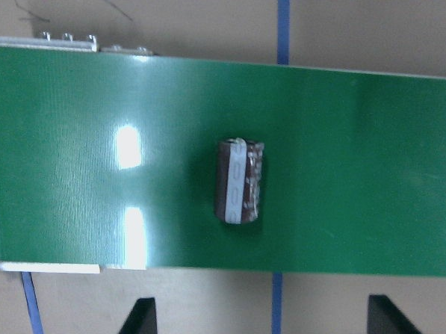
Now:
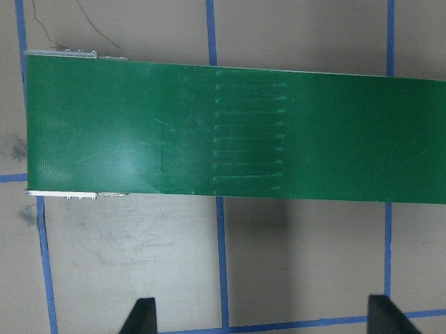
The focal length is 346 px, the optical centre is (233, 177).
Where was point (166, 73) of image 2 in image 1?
[217, 79]
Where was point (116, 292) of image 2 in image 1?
out of view
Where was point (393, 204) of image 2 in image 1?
out of view
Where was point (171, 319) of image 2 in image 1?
out of view
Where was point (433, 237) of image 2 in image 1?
out of view
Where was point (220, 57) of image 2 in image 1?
[292, 41]
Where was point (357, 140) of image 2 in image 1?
out of view
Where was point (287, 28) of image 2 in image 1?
out of view
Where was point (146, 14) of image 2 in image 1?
out of view
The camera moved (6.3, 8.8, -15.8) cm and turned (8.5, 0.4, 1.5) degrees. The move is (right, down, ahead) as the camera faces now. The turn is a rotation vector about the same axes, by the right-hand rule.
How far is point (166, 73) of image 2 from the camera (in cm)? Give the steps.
Match in image 1: (217, 79)
Lens distortion: small
Corrected for the turn = (217, 79) rotated by (-8.5, -0.4, -1.5) degrees = (213, 133)
Parallax in y = 133 - 73 = 60 px
Pixels from centre = 133 - 177 = -44 px
Depth = (focal length * move down - pixels from centre * move ahead) / parallax = (346 * 8.8 - (-44) * (-15.8)) / 60 = (3044.8 - 695.2) / 60 = 2349.6 / 60 = 39.2 cm
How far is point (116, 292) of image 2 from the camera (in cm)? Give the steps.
Match in image 1: out of view, so can't triangulate
Estimated depth ~ 48.6 cm
